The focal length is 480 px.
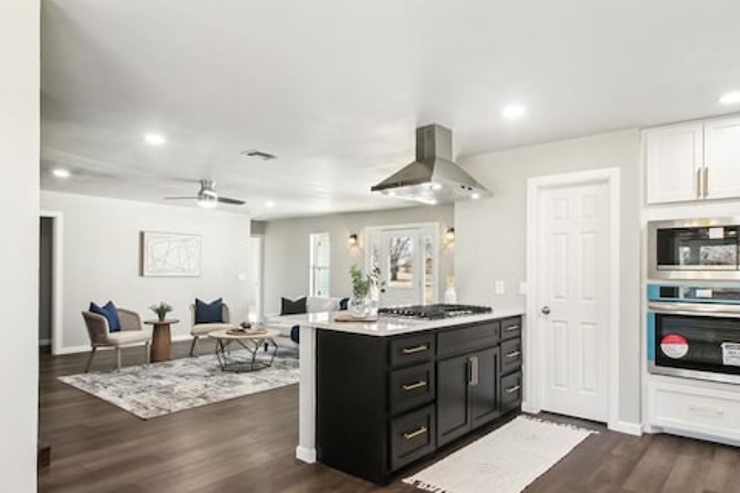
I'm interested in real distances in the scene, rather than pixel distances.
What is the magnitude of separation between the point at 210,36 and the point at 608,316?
344 cm

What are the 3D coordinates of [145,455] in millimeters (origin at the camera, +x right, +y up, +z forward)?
(-1536, -1444, 3398)

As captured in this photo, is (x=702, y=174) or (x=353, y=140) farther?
(x=353, y=140)

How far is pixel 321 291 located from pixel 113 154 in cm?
570

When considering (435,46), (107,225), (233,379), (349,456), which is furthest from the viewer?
(107,225)

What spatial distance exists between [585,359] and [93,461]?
12.3 ft

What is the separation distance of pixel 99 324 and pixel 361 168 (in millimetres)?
3738

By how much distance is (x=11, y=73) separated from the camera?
6.65 feet

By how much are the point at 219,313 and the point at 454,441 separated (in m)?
5.25

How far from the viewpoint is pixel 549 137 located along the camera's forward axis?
402 centimetres

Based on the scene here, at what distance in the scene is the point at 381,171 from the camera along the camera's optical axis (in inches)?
224

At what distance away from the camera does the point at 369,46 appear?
8.31 ft

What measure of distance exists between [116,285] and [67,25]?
6264 millimetres

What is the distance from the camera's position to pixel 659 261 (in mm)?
3531

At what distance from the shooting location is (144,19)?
7.66 feet

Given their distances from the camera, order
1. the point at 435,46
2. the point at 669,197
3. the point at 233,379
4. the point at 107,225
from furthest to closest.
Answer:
the point at 107,225
the point at 233,379
the point at 669,197
the point at 435,46

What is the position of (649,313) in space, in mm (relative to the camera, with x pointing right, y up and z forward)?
(2152, -516, 3546)

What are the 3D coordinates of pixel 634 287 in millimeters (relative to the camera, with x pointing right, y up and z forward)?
(2086, -322, 3648)

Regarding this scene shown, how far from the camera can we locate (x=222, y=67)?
286 cm

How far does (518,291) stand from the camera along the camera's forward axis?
4297 millimetres

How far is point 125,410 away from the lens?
4.47 m

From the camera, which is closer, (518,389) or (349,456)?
(349,456)

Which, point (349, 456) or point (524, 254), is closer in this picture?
point (349, 456)
